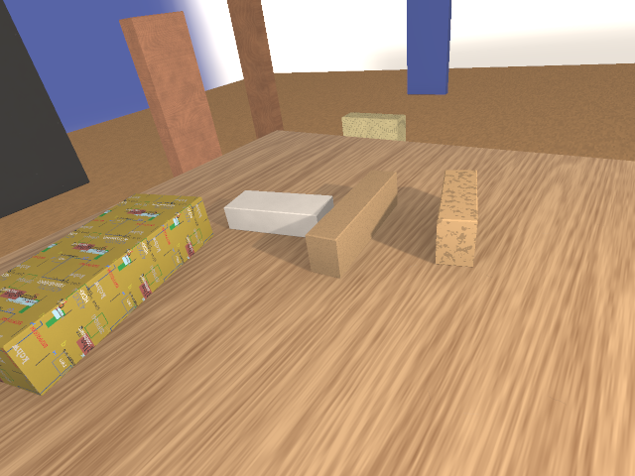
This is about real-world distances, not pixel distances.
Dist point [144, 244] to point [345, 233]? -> ~15.0 centimetres
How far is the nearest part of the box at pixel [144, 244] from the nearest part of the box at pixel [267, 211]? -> ~1.7 centimetres
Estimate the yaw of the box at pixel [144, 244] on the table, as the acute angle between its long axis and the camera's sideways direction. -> ~69°
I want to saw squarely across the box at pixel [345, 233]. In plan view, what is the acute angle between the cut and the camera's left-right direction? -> ~34°
